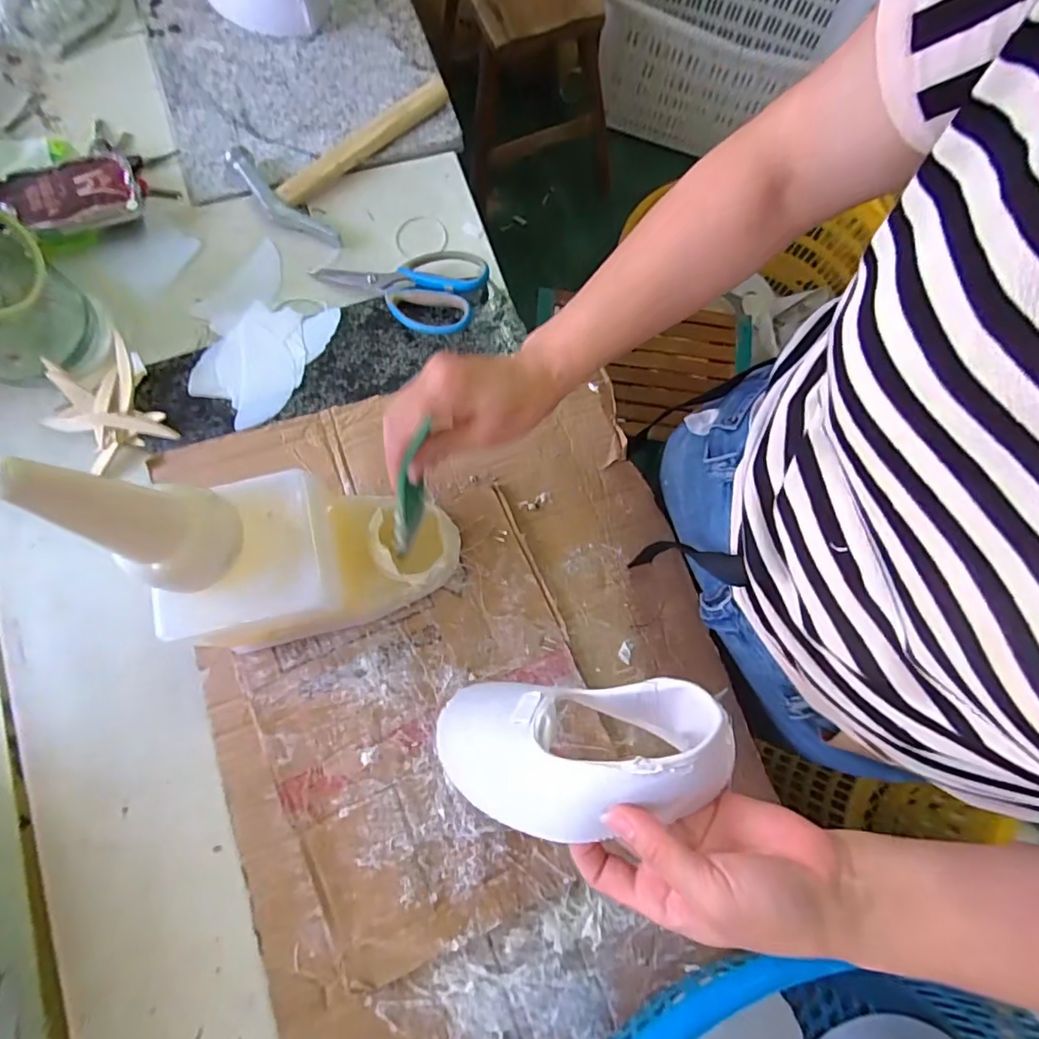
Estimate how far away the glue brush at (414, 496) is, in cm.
39.6
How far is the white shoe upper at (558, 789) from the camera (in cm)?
32.2
